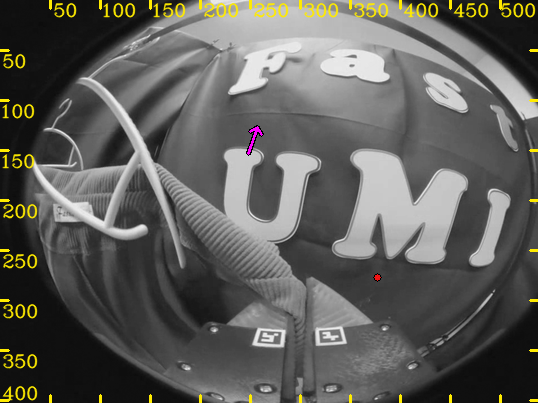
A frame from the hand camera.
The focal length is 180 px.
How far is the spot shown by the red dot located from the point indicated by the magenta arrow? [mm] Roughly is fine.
573
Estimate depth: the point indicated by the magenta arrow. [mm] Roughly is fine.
487
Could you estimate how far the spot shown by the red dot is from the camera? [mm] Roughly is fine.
351
